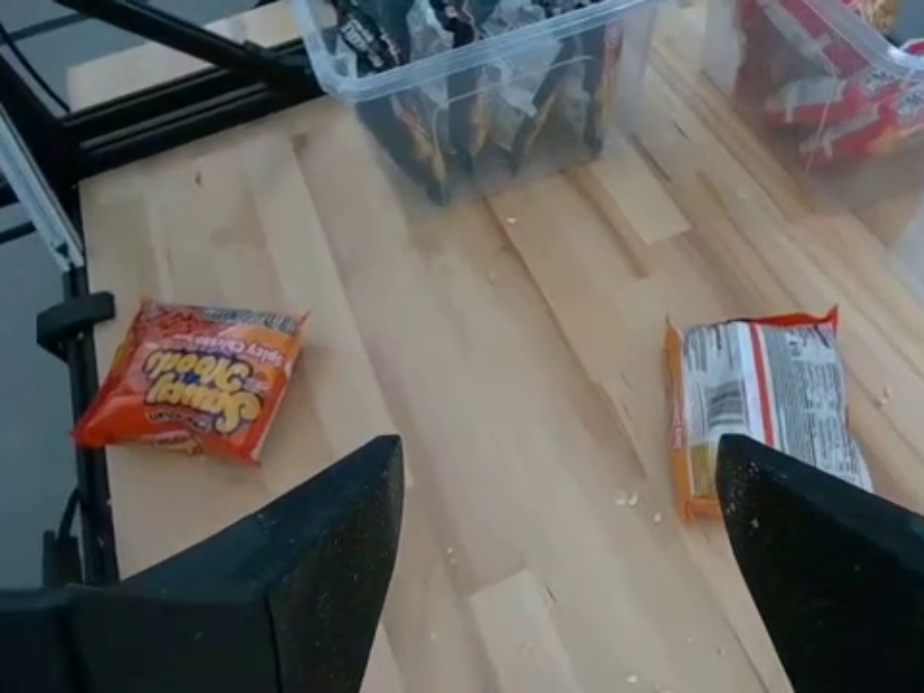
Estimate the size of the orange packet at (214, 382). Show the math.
True span: about 12.2 cm
Endpoints: (109, 372), (283, 390)
Apparent span = sqrt((283 - 109)^2 + (390 - 372)^2) = 175 px
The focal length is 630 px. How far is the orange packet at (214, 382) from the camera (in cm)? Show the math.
Depth = focal length * true span / apparent span = 630 * 12.2 / 175 = 43.9 cm
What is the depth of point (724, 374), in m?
0.399
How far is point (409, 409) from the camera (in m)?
0.443
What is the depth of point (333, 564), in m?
0.073
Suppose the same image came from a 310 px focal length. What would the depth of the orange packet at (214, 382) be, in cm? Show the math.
Depth = focal length * true span / apparent span = 310 * 12.2 / 175 = 21.6 cm
